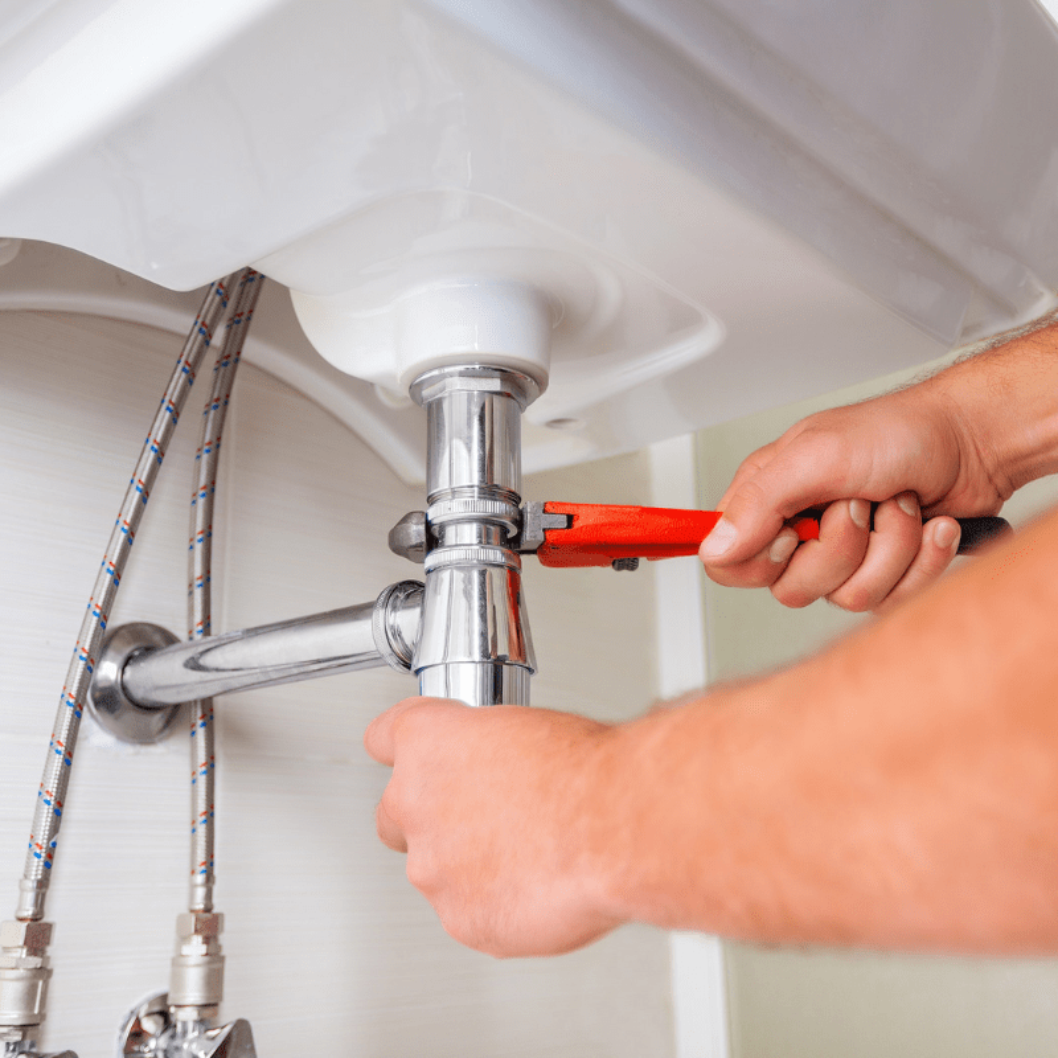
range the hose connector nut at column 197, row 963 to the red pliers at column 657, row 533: 27.6 cm
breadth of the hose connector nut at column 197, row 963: 2.2 cm
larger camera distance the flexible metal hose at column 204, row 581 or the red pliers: The flexible metal hose
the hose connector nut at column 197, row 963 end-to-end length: 4.7 cm
